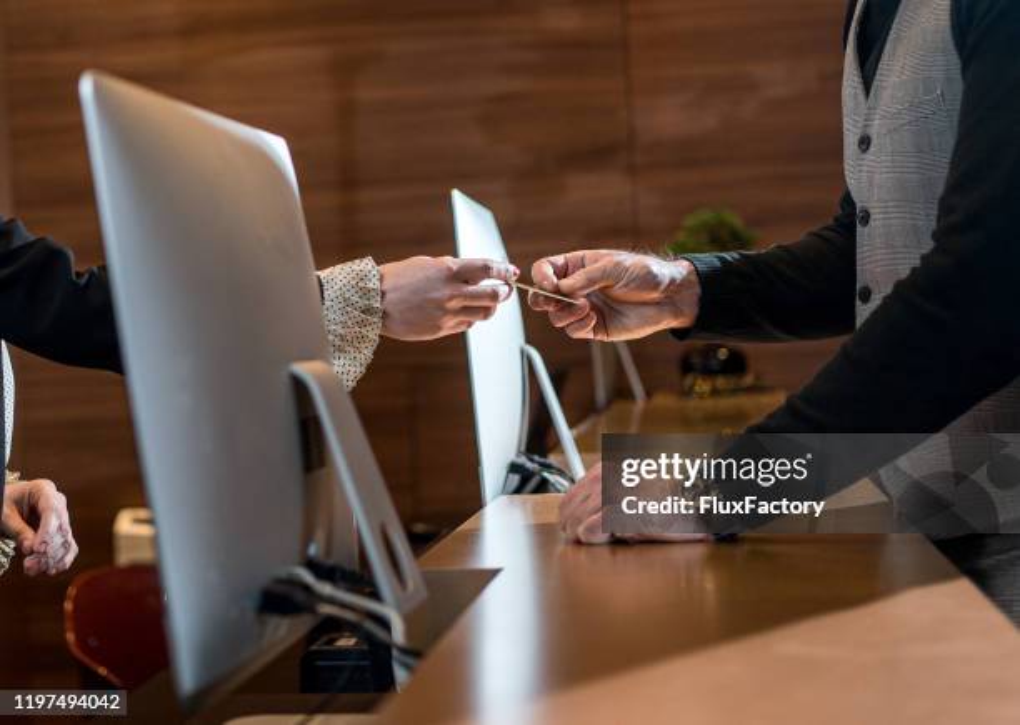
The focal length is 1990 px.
What's the length of the vector from the computer monitor at pixel (230, 377) to the spot at pixel (620, 495)?
A: 0.73 m B: 0.49 m

B

How far off is the spot at pixel (205, 524) from the monitor stand at pixel (377, 510)?
A: 0.11 m B: 0.64 m C: 0.36 m D: 0.20 m

D

Let me know the depth of the computer monitor at pixel (230, 377).
A: 0.92 m B: 1.37 m

B

What's the depth to the spot at pixel (205, 524)?
A: 0.46 m B: 0.78 m C: 1.32 m

C

Need depth of the spot at pixel (935, 384) from the camera.
A: 0.57 m B: 0.98 m C: 0.34 m D: 1.67 m

D

Tell me how far into the scene the monitor stand at pixel (377, 510) sits, measured from the camera.
A: 5.58 m B: 1.49 m C: 3.59 m D: 2.32 m

B

What's the camera's distance to the spot at pixel (787, 452)?
A: 0.95 m B: 1.70 m

B

